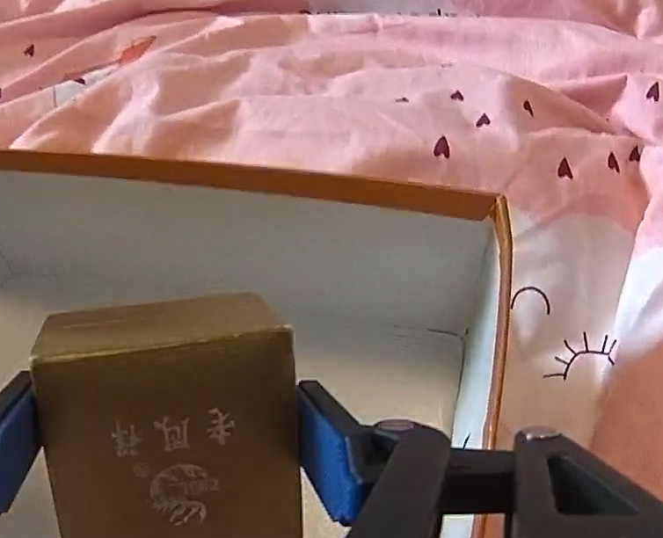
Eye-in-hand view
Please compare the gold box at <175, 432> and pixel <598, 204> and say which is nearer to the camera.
Going with the gold box at <175, 432>.
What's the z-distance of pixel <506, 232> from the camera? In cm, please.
26.4 centimetres or so.
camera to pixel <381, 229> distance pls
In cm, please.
Pixel <381, 229> sits about 30.6 centimetres away.
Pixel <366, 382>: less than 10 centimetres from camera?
no
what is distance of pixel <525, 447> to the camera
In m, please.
Looks like 0.094 metres.
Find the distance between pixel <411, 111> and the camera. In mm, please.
Estimated at 403 millimetres.
